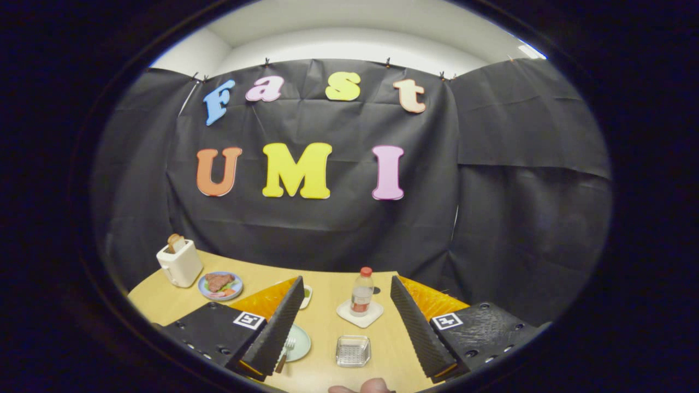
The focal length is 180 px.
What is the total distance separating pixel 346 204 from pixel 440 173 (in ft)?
1.772

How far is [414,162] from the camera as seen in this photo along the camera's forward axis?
0.846 meters

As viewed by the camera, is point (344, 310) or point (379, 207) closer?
point (344, 310)

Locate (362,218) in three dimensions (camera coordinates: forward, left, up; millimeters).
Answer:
(851, -40, -105)

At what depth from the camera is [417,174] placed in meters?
0.874

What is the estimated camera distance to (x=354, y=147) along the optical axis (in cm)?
80.7

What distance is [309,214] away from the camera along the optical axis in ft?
2.662

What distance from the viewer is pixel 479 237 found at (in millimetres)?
707

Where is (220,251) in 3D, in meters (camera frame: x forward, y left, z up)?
(0.748, 0.776, -0.346)

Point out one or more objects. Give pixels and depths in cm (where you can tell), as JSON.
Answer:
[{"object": "white coaster", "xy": [359, 315], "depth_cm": 43.5}, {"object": "bottle", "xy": [361, 292], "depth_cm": 41.8}, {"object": "toaster", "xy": [179, 263]}, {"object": "tabletop", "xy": [164, 303]}]

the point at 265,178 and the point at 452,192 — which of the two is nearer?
the point at 265,178

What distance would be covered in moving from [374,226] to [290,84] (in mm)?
991

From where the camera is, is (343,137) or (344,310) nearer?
(344,310)

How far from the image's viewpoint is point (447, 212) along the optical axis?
894 millimetres

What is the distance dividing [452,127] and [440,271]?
1.021 m

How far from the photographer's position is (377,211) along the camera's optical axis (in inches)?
33.78

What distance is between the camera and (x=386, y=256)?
90.1cm

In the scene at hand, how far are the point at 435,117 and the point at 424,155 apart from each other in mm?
295
